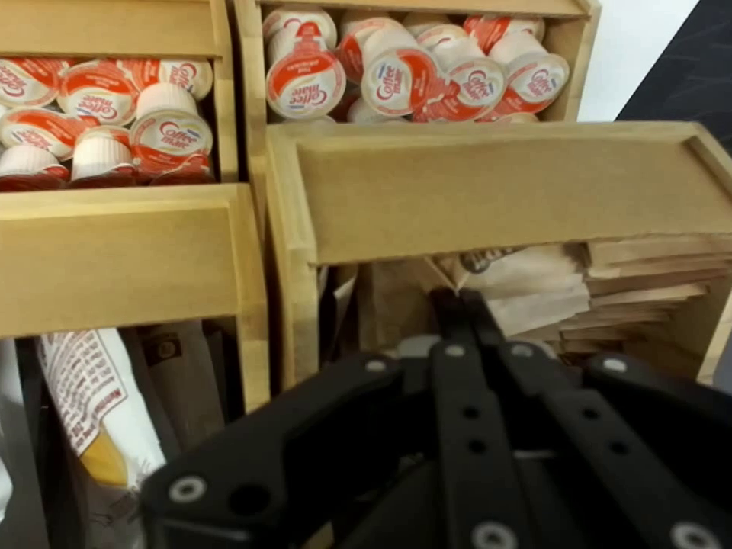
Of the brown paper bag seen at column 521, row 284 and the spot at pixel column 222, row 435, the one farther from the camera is the brown paper bag seen at column 521, row 284.
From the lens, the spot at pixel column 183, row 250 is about 0.173 m away.
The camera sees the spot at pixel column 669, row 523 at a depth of 0.072 m.
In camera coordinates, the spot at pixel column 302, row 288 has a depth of 0.149 m.
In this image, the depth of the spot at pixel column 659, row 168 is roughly 0.189 m.
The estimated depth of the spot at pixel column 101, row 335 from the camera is 0.167 m.
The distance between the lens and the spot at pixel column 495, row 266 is 0.174 m.
